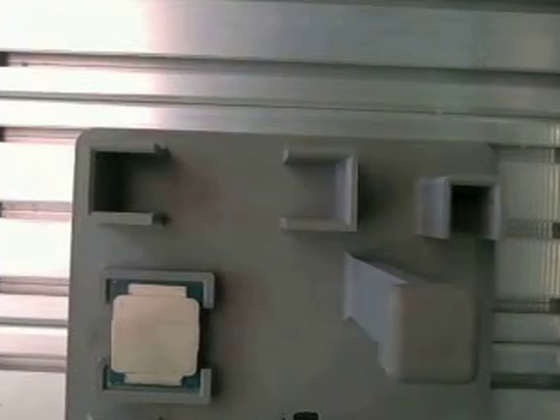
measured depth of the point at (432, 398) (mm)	357
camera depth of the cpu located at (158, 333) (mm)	334
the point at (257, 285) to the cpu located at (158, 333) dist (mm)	56
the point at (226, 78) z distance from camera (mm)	357
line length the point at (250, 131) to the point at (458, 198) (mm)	111
